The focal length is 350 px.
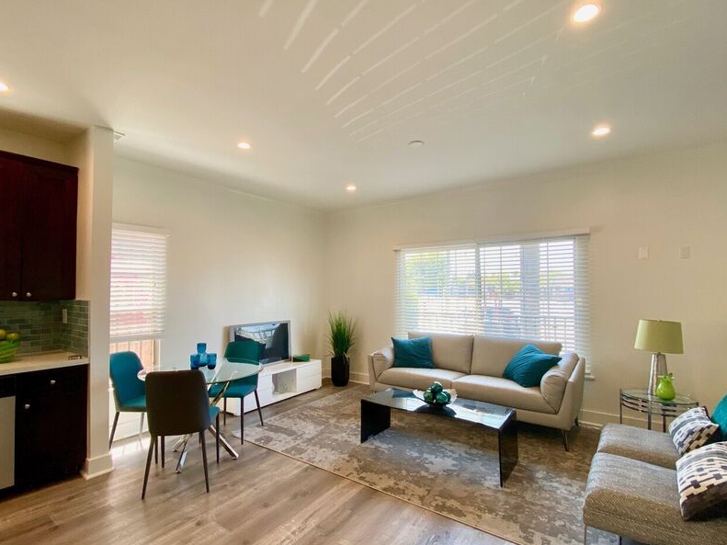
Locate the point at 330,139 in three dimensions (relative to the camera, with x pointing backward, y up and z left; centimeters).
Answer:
(-320, 120, 31)

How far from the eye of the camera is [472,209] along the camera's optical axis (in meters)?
4.89

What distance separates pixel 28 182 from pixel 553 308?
5293 mm

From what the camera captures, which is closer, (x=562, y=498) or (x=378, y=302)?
(x=562, y=498)

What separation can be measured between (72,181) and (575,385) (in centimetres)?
489

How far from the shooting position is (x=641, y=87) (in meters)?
2.54

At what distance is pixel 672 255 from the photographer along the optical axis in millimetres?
3762

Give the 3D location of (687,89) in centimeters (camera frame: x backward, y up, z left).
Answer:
(-260, 124, -219)

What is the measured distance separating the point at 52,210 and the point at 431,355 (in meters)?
4.28

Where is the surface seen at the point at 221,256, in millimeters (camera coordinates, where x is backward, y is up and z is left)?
(-4483, 196, 1873)

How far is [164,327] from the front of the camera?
12.4 feet

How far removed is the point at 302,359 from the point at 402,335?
154 cm

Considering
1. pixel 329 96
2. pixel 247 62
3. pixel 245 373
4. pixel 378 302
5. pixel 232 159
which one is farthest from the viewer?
pixel 378 302

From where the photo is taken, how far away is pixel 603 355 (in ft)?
13.2

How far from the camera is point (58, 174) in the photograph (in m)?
2.81

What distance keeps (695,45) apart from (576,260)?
2.45 m

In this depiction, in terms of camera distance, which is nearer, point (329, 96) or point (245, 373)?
point (329, 96)

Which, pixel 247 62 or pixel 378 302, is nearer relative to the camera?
pixel 247 62

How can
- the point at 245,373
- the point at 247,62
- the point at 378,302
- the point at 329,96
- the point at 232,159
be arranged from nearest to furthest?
the point at 247,62
the point at 329,96
the point at 245,373
the point at 232,159
the point at 378,302

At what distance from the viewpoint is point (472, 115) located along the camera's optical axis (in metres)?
2.86

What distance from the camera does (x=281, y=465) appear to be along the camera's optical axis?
114 inches

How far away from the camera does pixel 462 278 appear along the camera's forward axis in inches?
195

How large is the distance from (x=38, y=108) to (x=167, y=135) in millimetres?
880
